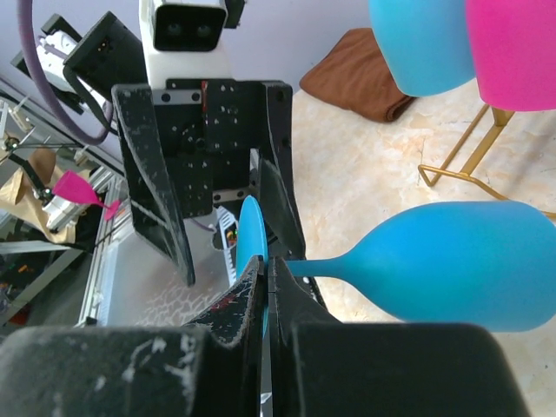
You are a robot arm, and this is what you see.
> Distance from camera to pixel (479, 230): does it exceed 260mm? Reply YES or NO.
NO.
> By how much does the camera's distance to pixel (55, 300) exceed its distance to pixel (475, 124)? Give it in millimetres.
Approx. 2726mm.
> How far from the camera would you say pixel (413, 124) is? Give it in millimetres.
Approx. 493mm.
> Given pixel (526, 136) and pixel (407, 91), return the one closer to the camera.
Pixel (407, 91).
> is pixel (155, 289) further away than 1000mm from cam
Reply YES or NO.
NO.
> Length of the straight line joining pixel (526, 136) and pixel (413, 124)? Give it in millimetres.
Approx. 147mm.
